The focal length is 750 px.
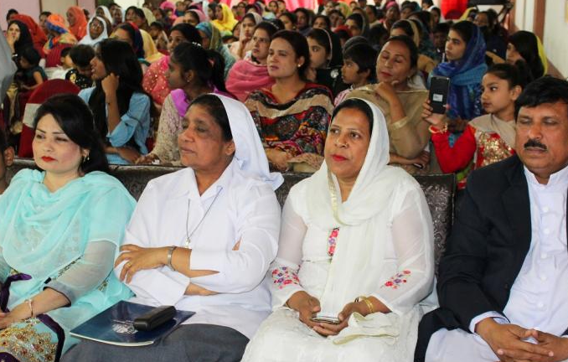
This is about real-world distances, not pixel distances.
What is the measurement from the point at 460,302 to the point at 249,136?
96 centimetres

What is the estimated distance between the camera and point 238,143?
8.80ft

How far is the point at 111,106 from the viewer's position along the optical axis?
4339 millimetres

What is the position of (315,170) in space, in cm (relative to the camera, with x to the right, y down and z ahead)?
(15, -5, 353)

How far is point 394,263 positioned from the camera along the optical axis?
2439mm

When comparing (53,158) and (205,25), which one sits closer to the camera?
(53,158)

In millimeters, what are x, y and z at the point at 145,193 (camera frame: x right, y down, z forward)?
(-500, 44, 2698)

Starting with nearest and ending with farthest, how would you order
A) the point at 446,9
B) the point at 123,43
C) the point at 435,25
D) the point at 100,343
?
the point at 100,343, the point at 123,43, the point at 435,25, the point at 446,9

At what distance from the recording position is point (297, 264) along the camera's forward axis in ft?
8.46

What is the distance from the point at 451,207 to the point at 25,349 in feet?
4.85

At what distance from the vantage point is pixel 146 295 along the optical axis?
253 cm

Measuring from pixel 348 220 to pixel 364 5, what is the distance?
1349cm

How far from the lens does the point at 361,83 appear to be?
15.1 ft

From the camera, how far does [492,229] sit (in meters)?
2.30

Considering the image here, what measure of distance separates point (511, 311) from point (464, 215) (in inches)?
12.8

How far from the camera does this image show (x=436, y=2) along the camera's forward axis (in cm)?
1867

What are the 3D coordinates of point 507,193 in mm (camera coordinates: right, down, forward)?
(683, 37, 2282)

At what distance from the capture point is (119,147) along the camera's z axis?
13.9 feet

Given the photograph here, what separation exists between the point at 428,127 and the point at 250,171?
134 cm

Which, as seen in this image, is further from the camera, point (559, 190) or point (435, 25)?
point (435, 25)

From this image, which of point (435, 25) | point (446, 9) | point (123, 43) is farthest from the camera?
point (446, 9)

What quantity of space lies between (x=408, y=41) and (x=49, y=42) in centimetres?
711

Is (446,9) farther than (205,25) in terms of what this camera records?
Yes
